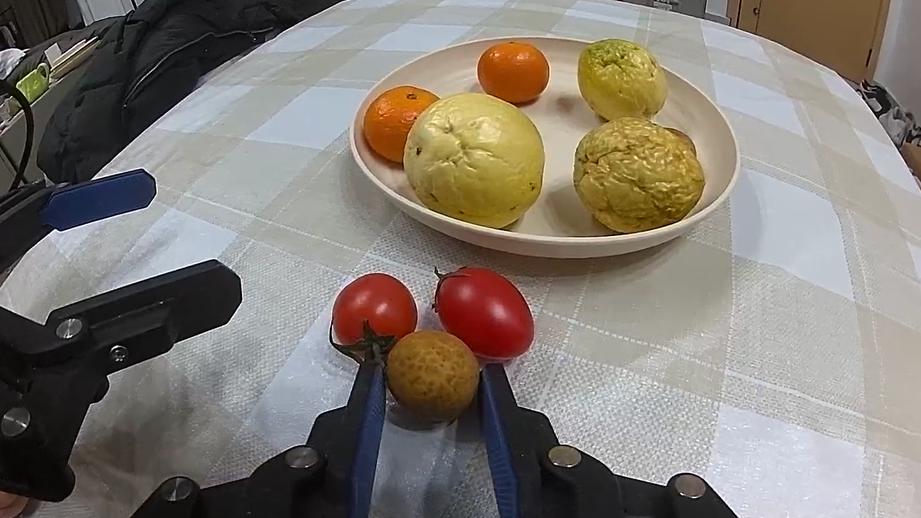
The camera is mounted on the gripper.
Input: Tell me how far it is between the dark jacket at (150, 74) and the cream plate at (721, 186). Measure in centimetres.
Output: 77.8 cm
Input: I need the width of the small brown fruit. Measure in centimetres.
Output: 2.6 cm
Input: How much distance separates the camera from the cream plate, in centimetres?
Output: 15.4 cm
